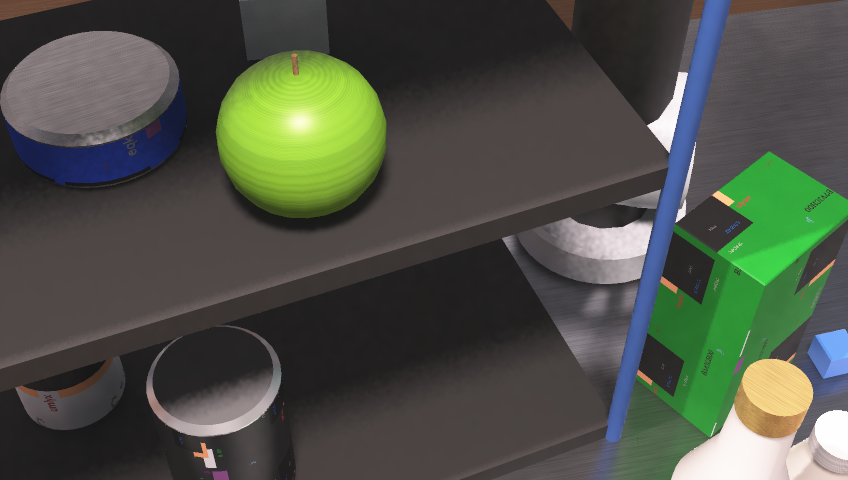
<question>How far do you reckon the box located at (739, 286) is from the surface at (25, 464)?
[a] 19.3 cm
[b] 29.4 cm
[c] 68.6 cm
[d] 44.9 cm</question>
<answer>d</answer>
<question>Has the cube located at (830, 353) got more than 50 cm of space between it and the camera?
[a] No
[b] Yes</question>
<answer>b</answer>
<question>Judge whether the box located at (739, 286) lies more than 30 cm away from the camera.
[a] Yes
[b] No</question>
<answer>a</answer>
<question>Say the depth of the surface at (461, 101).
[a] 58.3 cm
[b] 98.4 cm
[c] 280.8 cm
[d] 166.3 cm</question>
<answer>a</answer>
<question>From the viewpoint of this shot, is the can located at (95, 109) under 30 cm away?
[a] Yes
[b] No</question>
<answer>b</answer>
